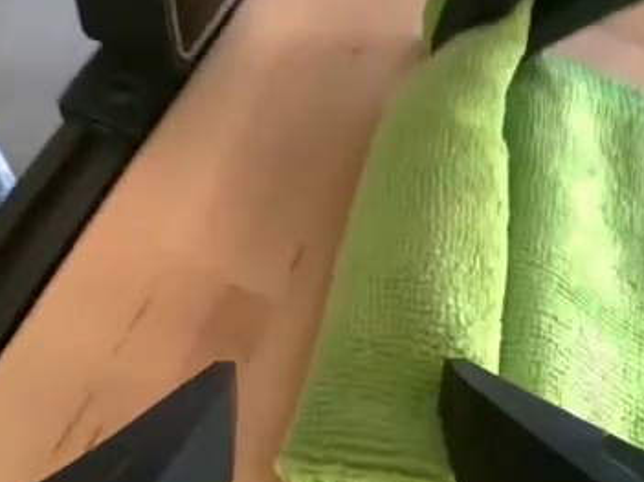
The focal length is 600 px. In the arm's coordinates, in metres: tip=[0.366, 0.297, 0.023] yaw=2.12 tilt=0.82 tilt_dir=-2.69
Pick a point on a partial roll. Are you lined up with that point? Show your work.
Partial roll: at (417, 356)
Spot straight below the gripper: (334, 397)
Gap right in the image ≈ 0.015 m
Gap up in the image ≈ 0.007 m
Image right, in the arm's axes = (cos(yaw), sin(yaw)) = (cos(2.12), sin(2.12)) = (-0.522, 0.853)
Image up, in the arm's axes = (-sin(yaw), cos(yaw)) = (-0.853, -0.522)
Move = gap right * image right + gap up * image up = 0.015 * (-0.522, 0.853) + 0.007 * (-0.853, -0.522) = (-0.014, 0.009) m
Goal = tip + move = (0.366, 0.297) + (-0.014, 0.009) = (0.352, 0.306) m
Length of the move = sqrt((-0.014)^2 + 0.009^2) = 0.017 m
Lined up (within 0.02 m)? 0.017 < 0.02, so yes
